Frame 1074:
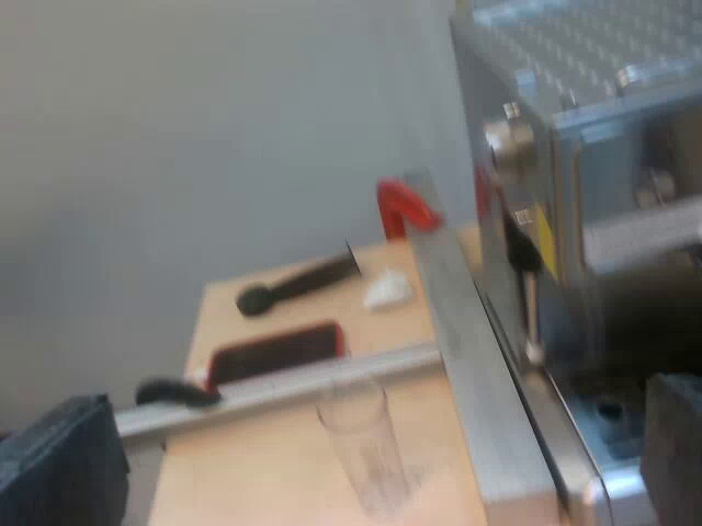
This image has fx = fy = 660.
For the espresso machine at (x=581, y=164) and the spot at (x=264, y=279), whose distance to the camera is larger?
the spot at (x=264, y=279)
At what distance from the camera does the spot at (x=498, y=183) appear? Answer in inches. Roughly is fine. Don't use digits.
sixteen inches
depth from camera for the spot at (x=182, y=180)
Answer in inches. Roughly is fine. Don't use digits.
thirty-eight inches
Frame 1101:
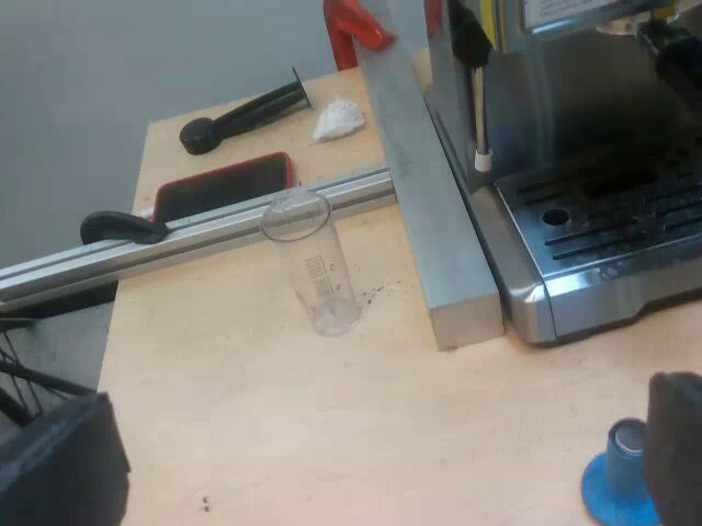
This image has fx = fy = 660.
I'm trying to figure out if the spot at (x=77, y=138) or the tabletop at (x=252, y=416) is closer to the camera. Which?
the tabletop at (x=252, y=416)
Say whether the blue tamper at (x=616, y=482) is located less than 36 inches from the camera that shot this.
yes
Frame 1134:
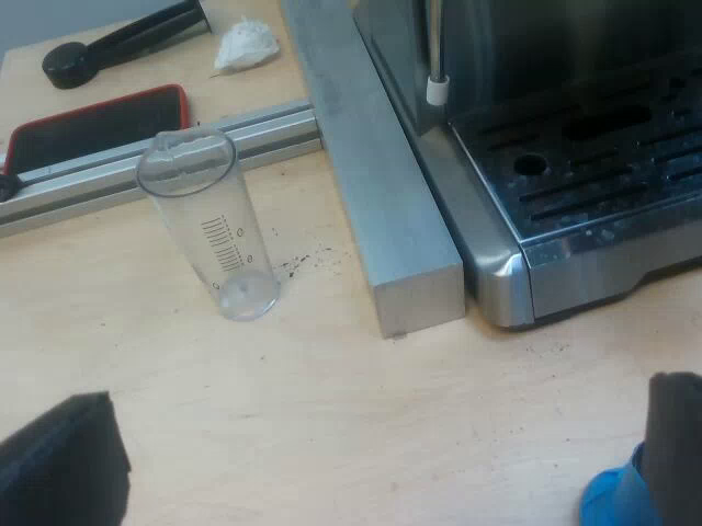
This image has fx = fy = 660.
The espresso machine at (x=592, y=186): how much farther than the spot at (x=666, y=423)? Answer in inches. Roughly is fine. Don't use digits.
ten inches
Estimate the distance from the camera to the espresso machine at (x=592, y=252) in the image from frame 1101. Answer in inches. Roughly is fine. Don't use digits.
eighteen inches
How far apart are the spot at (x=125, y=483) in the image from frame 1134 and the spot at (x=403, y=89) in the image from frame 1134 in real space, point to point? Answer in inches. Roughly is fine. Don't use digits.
fourteen inches
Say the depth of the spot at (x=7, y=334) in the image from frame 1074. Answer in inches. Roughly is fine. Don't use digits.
forty-four inches
